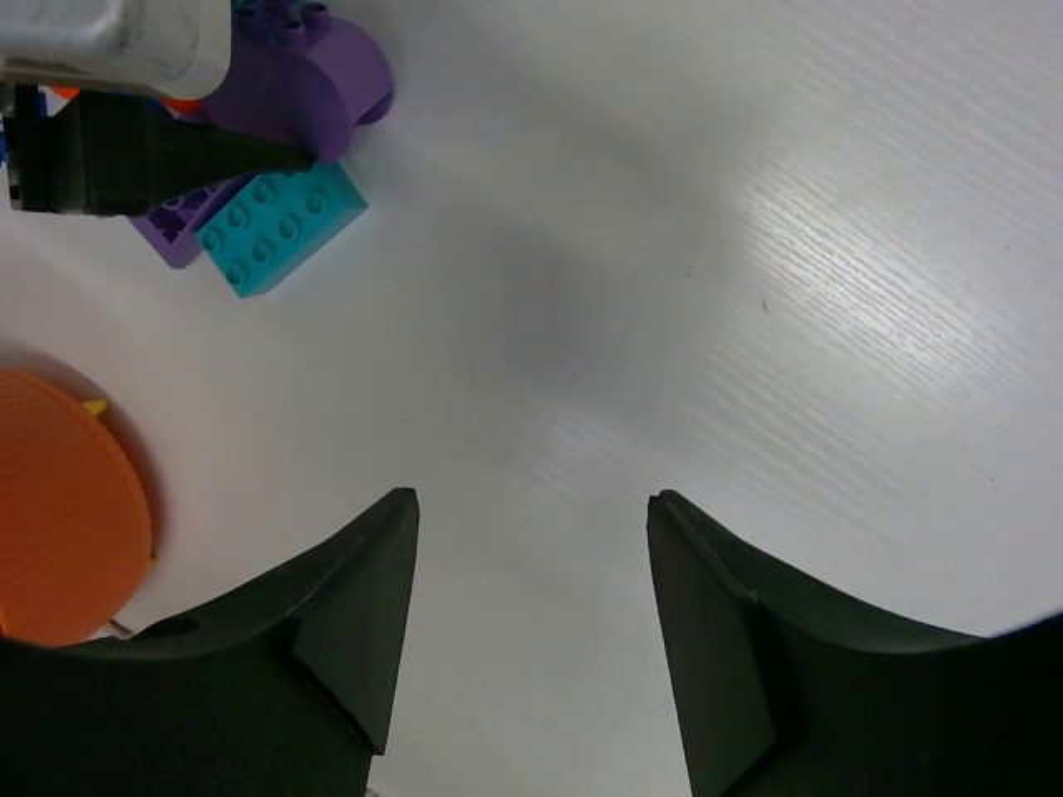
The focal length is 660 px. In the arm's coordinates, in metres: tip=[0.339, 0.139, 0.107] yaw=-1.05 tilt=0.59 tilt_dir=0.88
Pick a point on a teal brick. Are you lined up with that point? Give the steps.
Teal brick: at (271, 228)
Spot straight below the gripper: (604, 370)
Error right in the picture ≈ -0.130 m
Error up in the picture ≈ 0.056 m
Picture right, in the arm's axes = (cos(yaw), sin(yaw)) = (cos(-1.05), sin(-1.05)) = (0.498, -0.867)
Picture up, in the arm's axes = (-sin(yaw), cos(yaw)) = (0.867, 0.498)
Move = error right × picture right + error up × picture up = -0.130 × (0.498, -0.867) + 0.056 × (0.867, 0.498) = (-0.016, 0.141) m
Target = tip + move = (0.339, 0.139) + (-0.016, 0.141) = (0.323, 0.280) m
Distance to move = √((-0.016)² + 0.141²) = 0.142 m
Lined up (within 0.02 m)? 0.142 ≥ 0.02, so no
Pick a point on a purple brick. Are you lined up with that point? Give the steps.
Purple brick: at (308, 78)
Spot straight below the gripper: (604, 370)
Error right in the picture ≈ -0.098 m
Error up in the picture ≈ 0.106 m
Picture right, in the arm's axes = (cos(yaw), sin(yaw)) = (cos(-1.05), sin(-1.05)) = (0.498, -0.867)
Picture up, in the arm's axes = (-sin(yaw), cos(yaw)) = (0.867, 0.498)
Move = error right × picture right + error up × picture up = -0.098 × (0.498, -0.867) + 0.106 × (0.867, 0.498) = (0.043, 0.138) m
Target = tip + move = (0.339, 0.139) + (0.043, 0.138) = (0.382, 0.277) m
Distance to move = √(0.043² + 0.138²) = 0.145 m
Lined up (within 0.02 m)? 0.145 ≥ 0.02, so no
